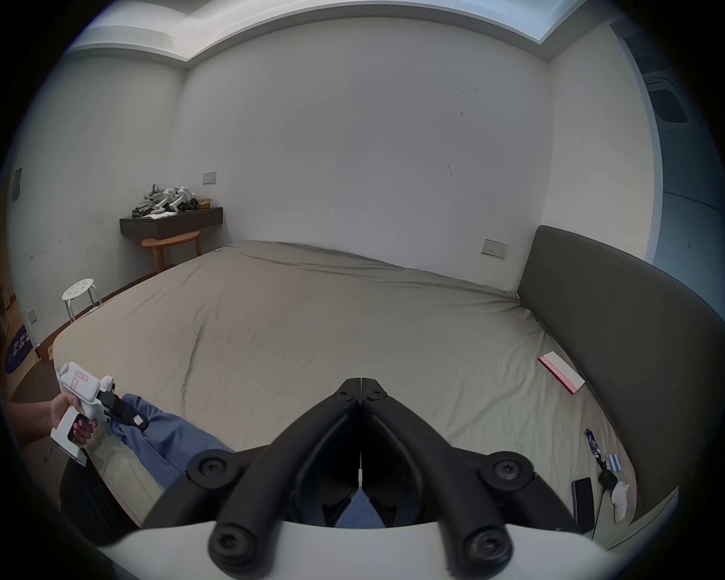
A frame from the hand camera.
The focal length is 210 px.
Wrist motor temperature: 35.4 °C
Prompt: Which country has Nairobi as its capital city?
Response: Kenya

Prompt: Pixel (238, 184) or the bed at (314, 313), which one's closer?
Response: The bed at (314, 313) is nearer.

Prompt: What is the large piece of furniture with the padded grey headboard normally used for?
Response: Sleeping or resting on

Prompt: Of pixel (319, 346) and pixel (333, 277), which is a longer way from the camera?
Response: Pixel (333, 277) is deeper.

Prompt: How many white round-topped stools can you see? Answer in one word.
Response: One

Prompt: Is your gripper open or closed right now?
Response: My gripper is closed, with its tips touching.

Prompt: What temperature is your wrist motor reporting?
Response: 35.4 °C

